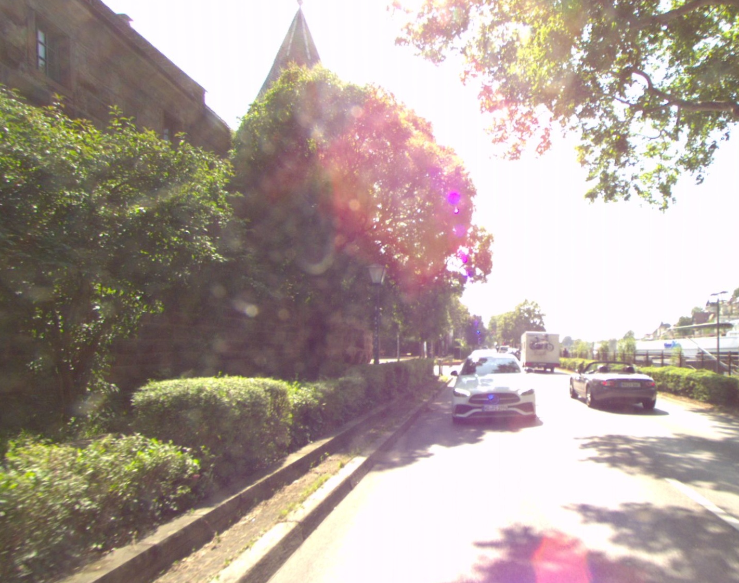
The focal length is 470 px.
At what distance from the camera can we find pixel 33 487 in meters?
3.38

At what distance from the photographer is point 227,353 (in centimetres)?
1814

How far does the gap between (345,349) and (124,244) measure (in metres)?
18.3

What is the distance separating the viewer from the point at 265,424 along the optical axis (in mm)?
5266

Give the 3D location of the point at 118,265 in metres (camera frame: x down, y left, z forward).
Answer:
(-0.31, 3.51, 8.22)

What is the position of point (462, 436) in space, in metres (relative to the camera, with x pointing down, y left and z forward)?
(2.81, -1.85, 8.87)

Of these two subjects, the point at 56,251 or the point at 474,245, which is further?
the point at 474,245

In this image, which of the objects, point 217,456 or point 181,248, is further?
point 181,248

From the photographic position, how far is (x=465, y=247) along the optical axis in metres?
16.8

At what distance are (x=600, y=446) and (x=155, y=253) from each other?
8.03 meters

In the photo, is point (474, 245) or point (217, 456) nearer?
point (217, 456)

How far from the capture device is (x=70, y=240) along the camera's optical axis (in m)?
7.88

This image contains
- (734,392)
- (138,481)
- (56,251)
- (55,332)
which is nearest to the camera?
(138,481)

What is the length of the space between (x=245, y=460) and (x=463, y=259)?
48.2 ft

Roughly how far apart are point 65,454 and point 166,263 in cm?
333

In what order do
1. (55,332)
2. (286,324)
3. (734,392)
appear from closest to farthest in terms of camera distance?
(55,332)
(734,392)
(286,324)

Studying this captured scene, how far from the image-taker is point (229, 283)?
957 cm

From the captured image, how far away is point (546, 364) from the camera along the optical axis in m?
27.7

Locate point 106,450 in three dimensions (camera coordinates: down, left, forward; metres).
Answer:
(2.39, 3.72, 7.88)

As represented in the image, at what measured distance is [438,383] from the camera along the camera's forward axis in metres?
19.8

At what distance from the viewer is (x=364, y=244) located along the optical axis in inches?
556

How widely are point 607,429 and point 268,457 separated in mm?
6603

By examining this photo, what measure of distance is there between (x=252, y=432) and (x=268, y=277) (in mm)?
8770
